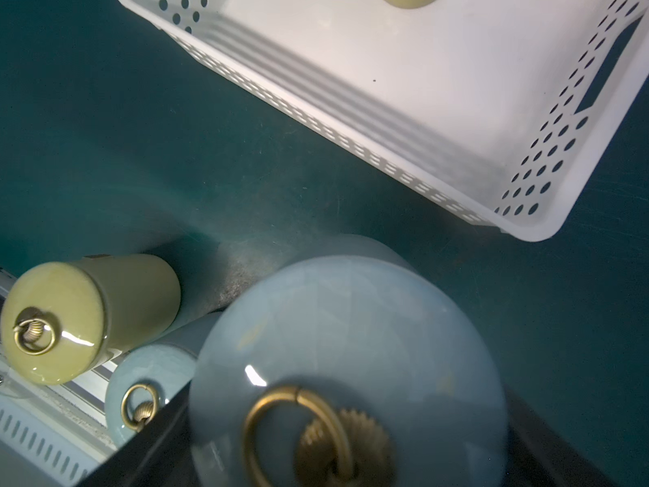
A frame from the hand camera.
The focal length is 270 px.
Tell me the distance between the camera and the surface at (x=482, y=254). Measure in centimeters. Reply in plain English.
It's about 24.6 cm away.
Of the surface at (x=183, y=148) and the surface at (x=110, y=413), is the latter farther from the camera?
No.
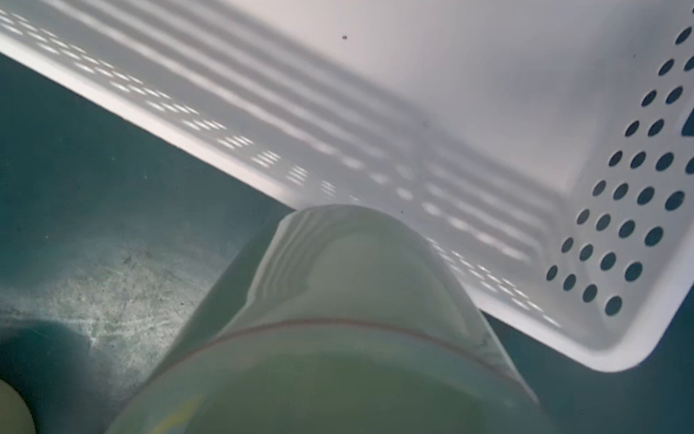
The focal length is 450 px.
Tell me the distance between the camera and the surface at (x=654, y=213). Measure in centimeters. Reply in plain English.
It's about 20.3 cm away.
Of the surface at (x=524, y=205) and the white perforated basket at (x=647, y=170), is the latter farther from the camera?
No.
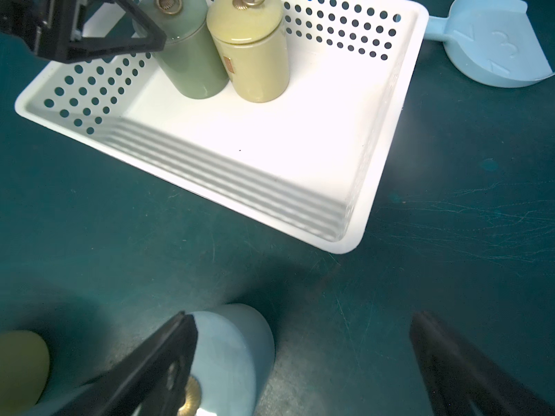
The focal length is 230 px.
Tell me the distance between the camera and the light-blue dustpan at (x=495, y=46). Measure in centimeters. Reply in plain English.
It's about 28.9 cm away.
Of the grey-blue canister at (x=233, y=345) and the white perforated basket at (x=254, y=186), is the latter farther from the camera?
Yes.
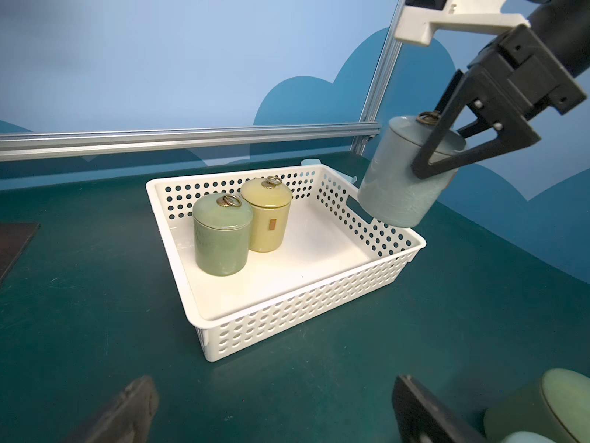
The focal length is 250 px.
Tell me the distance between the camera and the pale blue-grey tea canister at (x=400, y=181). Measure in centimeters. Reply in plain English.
It's about 25.2 cm away.
